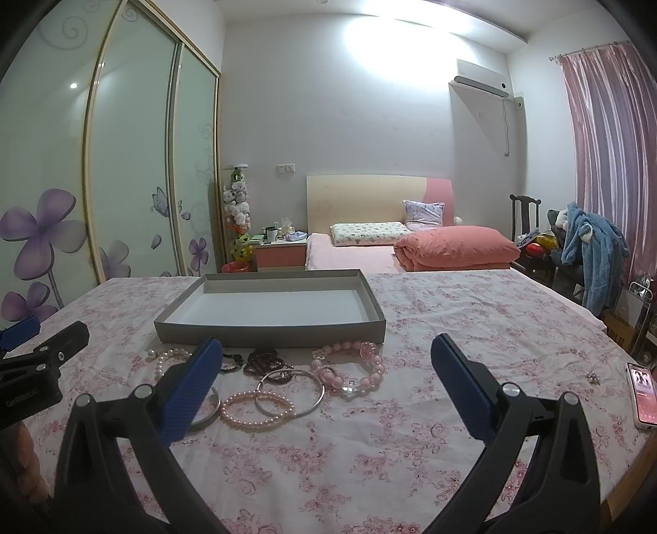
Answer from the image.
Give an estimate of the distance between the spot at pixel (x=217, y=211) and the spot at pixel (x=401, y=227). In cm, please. 173.5
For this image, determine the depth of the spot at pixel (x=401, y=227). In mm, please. 2126
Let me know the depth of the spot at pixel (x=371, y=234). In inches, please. 77.3
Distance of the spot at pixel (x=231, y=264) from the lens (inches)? 85.5
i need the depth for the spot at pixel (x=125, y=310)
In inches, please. 15.2
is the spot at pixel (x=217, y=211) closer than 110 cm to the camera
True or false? False
